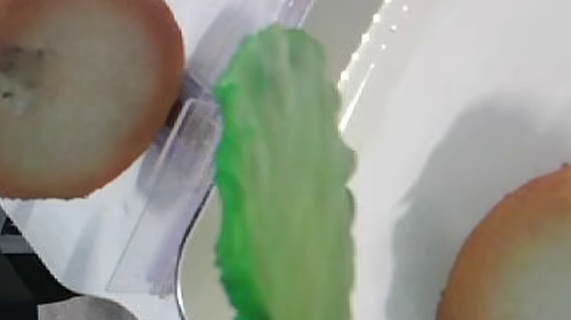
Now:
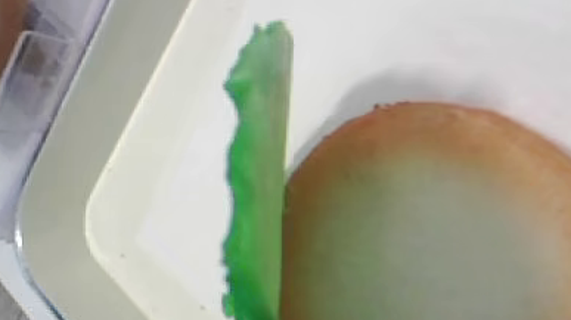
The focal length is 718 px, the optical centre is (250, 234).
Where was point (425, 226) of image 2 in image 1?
out of view
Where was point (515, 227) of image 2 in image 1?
out of view
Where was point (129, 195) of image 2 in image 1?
hidden
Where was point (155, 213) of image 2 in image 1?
hidden
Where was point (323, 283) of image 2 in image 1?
out of view
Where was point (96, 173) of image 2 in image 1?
hidden
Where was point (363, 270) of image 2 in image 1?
out of view
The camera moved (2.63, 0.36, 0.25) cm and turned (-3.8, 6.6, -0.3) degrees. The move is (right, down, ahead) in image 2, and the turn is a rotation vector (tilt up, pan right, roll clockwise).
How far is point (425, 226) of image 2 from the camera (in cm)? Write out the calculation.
Match in image 1: out of view, so can't triangulate
Estimated depth ≈ 18.2 cm
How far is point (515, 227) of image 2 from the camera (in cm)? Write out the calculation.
Match in image 1: out of view, so can't triangulate
Estimated depth ≈ 17.0 cm
